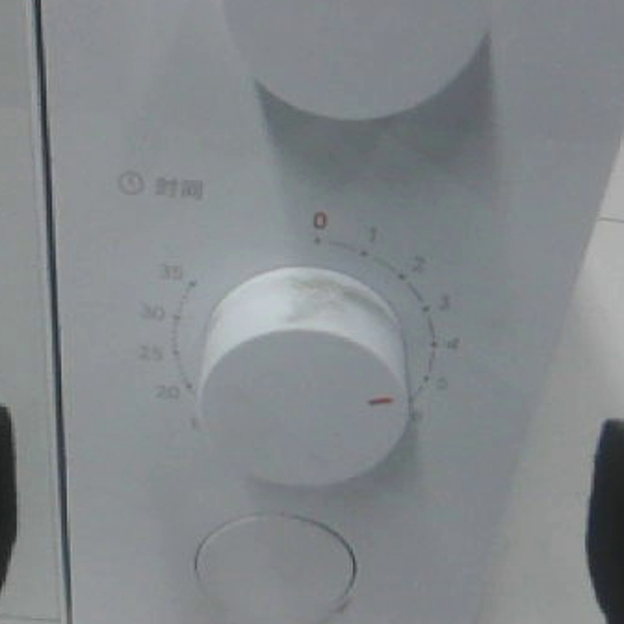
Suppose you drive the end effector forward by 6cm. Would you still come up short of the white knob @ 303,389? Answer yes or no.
No
